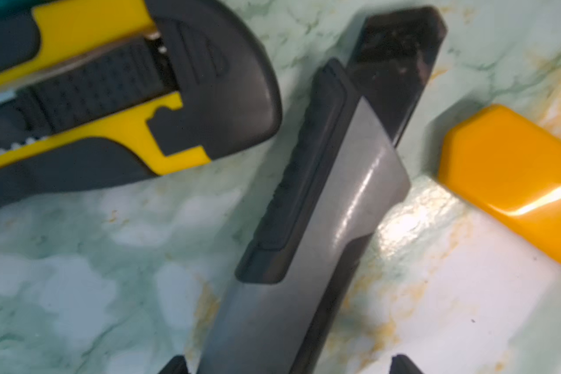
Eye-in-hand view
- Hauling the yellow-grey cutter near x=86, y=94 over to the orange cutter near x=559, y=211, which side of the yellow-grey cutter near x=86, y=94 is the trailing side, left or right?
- left
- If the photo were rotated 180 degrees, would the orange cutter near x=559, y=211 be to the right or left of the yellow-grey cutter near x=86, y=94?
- left
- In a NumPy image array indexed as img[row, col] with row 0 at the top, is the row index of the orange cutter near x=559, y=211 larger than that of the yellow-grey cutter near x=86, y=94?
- yes
